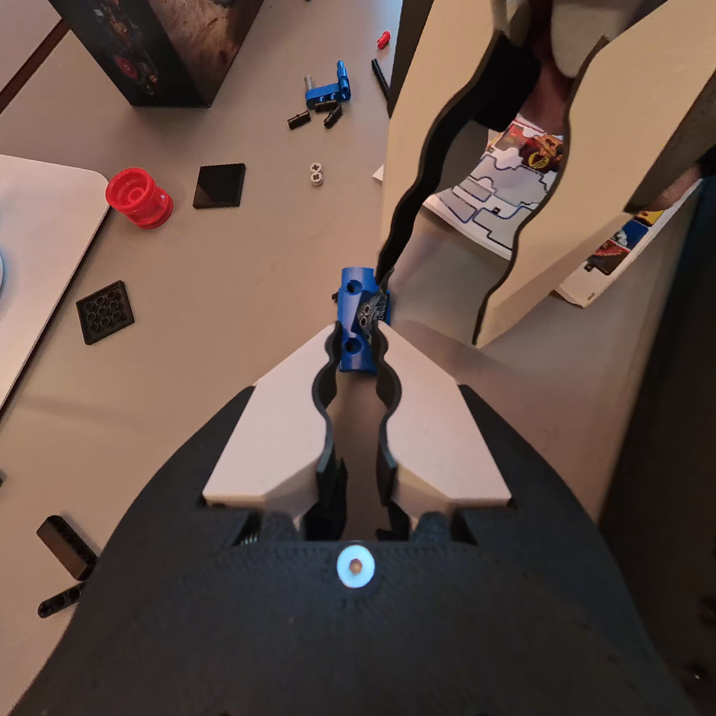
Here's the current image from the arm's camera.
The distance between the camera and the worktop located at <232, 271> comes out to 19cm.
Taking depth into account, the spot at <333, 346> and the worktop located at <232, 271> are 11cm apart.
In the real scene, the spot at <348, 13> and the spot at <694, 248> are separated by 28cm, point to point.
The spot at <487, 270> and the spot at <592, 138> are 9cm apart.
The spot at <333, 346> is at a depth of 12cm.
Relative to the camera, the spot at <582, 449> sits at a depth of 14cm.
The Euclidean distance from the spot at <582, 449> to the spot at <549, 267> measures 9cm.
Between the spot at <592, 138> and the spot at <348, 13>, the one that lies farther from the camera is the spot at <348, 13>.
